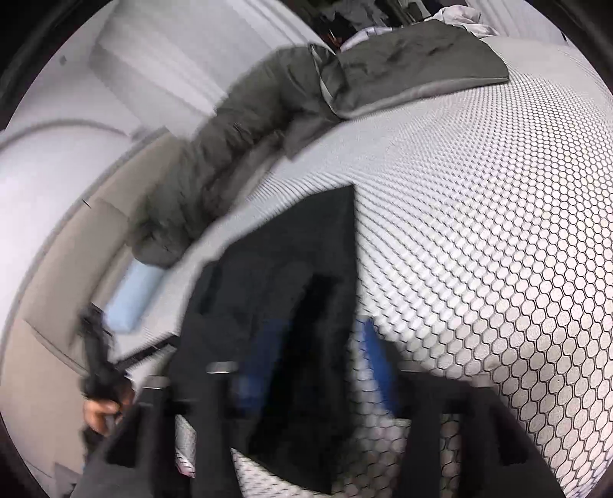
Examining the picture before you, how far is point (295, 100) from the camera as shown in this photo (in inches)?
24.45

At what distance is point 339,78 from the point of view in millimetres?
533

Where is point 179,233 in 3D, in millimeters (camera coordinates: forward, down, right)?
(788, -103, -507)

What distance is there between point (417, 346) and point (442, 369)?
0.025m

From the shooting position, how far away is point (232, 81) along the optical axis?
56.55 inches

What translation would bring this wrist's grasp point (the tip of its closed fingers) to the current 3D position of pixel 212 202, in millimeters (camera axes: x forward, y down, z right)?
(597, -234, -340)

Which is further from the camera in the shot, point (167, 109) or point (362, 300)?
point (167, 109)

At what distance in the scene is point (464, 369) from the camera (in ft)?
0.356

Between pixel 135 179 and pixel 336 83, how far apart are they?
1570 mm

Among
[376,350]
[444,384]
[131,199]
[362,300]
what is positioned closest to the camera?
[444,384]

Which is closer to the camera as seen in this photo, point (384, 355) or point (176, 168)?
point (384, 355)

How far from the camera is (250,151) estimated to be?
70.9cm

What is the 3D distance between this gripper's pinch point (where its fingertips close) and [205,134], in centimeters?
78.6

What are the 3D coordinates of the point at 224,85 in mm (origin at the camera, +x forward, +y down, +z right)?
(1457, -1476, -742)

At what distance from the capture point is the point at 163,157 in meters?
1.548

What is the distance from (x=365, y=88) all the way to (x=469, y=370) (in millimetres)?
687

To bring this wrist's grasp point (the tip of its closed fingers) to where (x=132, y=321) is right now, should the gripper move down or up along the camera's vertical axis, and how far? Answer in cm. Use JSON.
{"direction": "down", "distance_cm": 21.2}

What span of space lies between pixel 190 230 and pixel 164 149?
1.436 m

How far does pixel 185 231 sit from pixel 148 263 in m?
0.261

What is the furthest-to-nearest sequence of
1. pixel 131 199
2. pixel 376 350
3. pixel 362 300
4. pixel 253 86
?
pixel 131 199 > pixel 253 86 > pixel 362 300 > pixel 376 350

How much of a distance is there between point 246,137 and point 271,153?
10.4 cm

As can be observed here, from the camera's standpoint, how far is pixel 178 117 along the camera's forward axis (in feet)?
5.333

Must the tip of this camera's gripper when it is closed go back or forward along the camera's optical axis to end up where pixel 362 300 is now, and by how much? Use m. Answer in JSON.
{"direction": "forward", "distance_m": 0.065}

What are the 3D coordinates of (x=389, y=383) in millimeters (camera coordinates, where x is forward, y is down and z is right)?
(73, 44, 28)

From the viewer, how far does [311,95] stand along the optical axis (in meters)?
0.590

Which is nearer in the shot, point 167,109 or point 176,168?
point 176,168

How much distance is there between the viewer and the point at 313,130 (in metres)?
0.621
